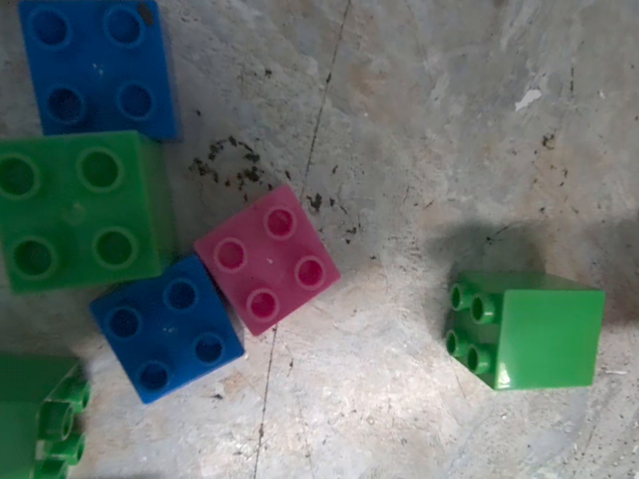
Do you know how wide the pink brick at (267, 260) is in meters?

0.032

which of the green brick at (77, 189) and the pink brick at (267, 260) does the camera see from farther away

pink brick

